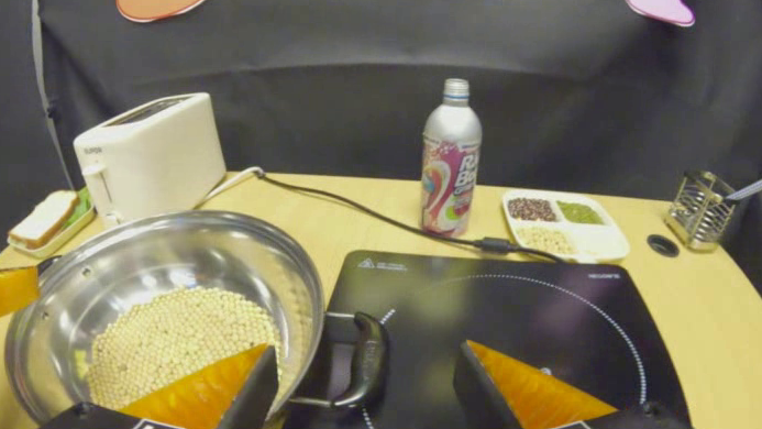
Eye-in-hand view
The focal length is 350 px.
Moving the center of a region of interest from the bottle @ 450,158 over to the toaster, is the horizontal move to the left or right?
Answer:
left
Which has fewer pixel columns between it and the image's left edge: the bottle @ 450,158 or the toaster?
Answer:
the toaster
